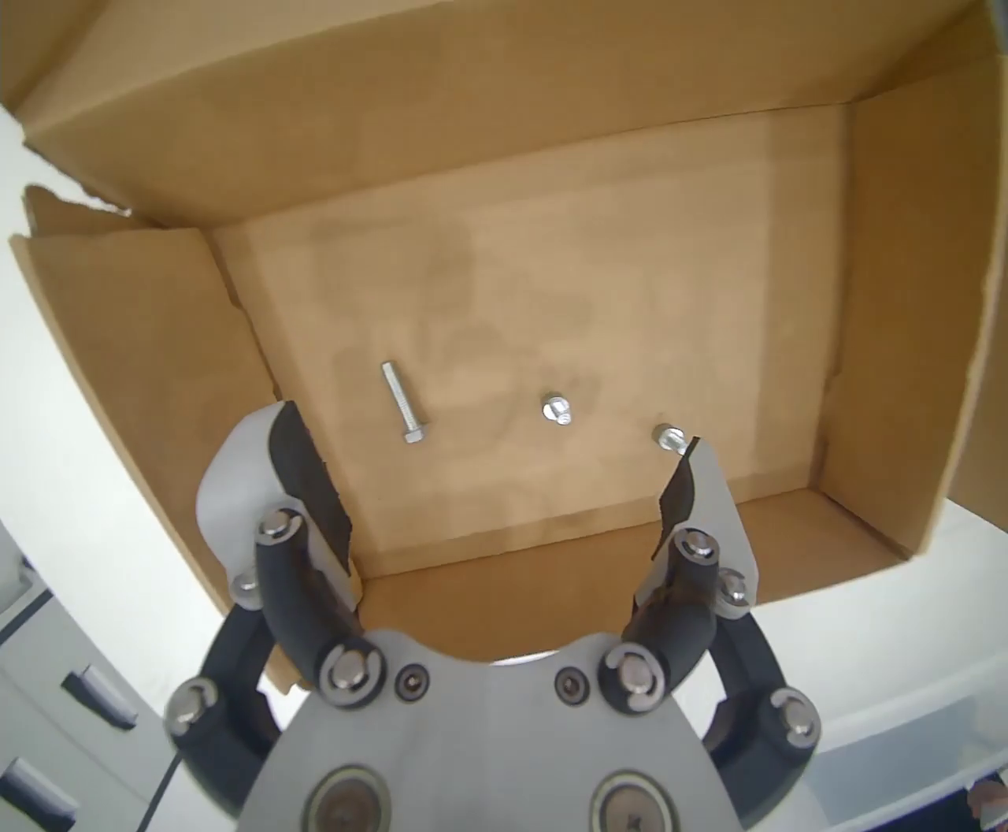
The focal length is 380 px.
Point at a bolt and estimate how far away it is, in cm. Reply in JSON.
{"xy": [414, 432], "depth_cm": 18.8}
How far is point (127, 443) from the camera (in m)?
0.12
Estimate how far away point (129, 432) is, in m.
0.12
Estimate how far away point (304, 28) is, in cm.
8.9
